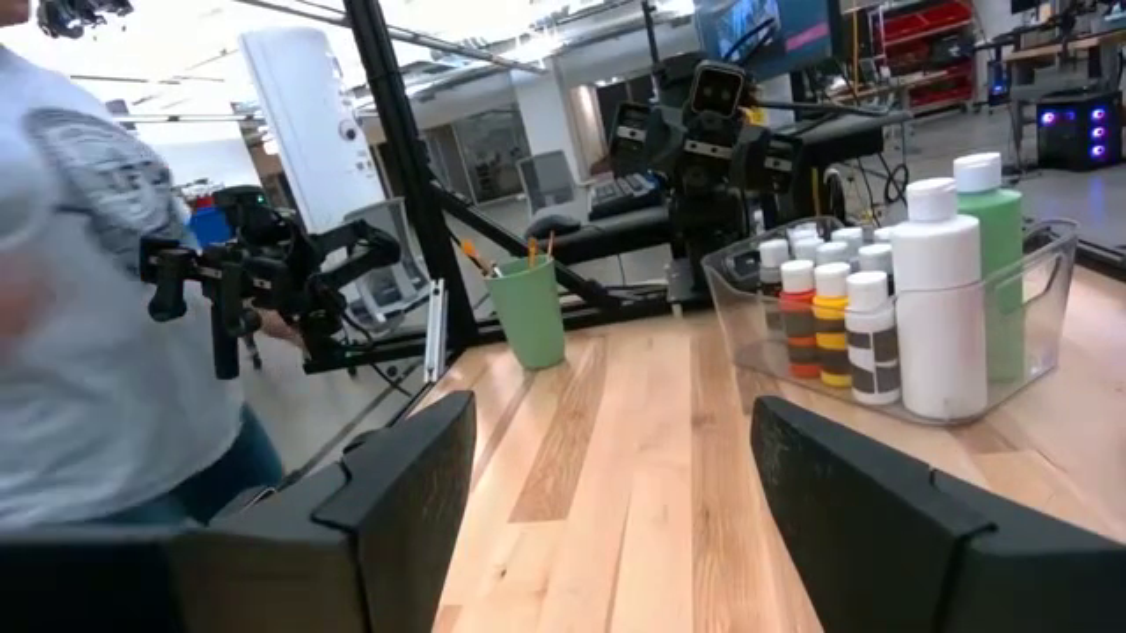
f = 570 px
Compute the position of the bottle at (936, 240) relative to the camera in inches. Axis convention: x right, y up, z forward.

(9.2, 2.0, 14.0)

